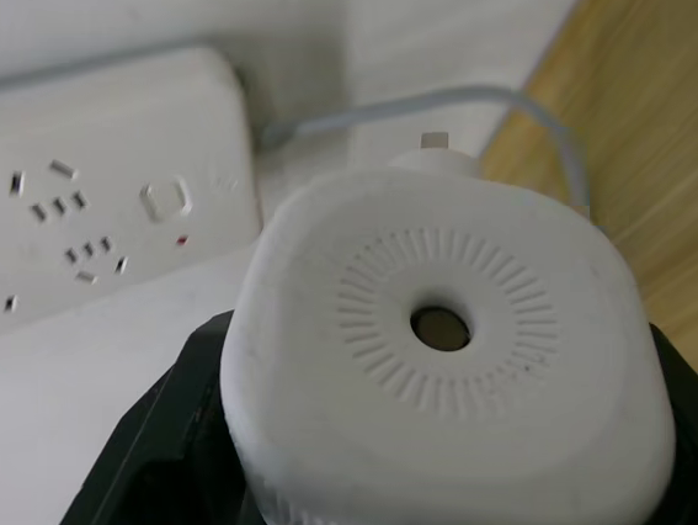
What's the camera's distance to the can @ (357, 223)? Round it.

I don't see a can.

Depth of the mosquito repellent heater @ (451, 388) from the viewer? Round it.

About 6 cm.

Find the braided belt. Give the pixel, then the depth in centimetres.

The camera can't see the braided belt from here.

